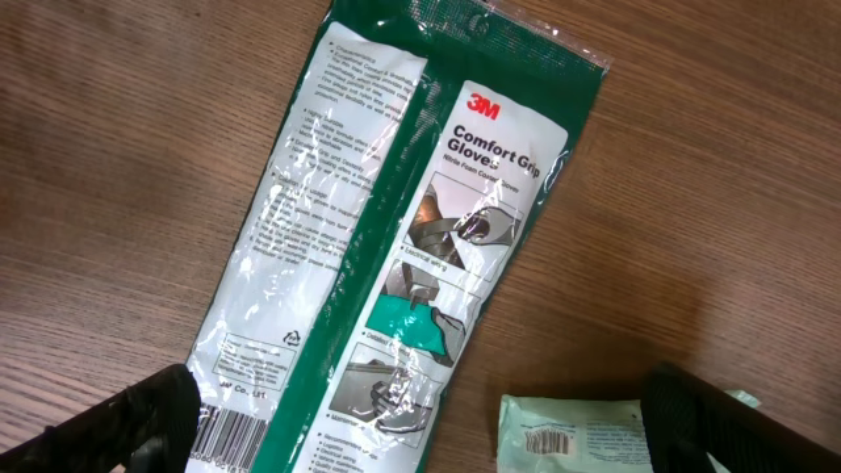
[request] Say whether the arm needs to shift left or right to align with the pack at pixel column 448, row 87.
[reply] right
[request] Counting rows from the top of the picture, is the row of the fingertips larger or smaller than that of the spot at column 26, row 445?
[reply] smaller
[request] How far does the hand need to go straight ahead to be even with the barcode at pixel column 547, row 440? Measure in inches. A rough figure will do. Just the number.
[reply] 3
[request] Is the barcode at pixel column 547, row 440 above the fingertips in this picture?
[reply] no
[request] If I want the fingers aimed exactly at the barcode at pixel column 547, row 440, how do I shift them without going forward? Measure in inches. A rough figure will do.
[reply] right 3, down 5
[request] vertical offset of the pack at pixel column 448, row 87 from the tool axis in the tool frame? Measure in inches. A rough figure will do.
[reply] up 2
